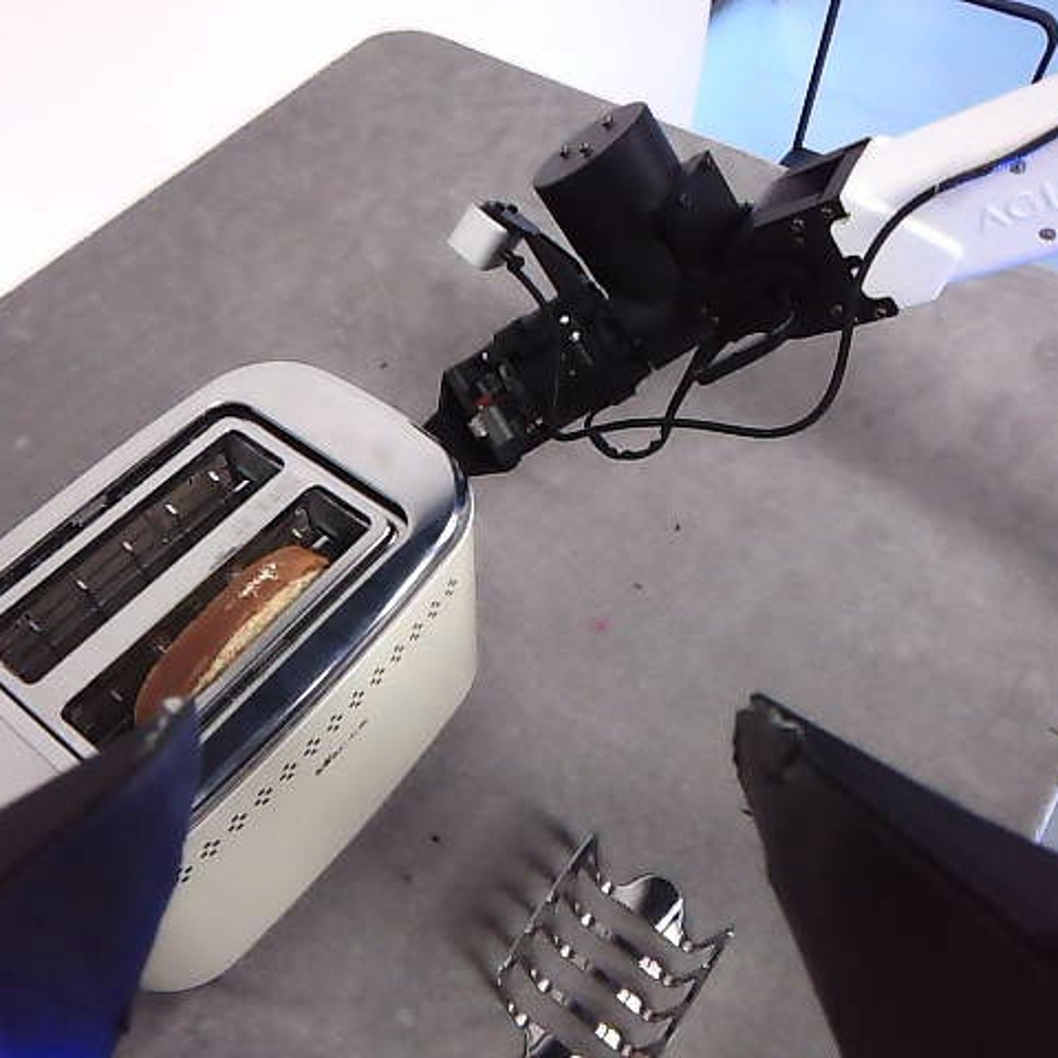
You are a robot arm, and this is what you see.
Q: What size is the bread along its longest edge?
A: 9.6 cm
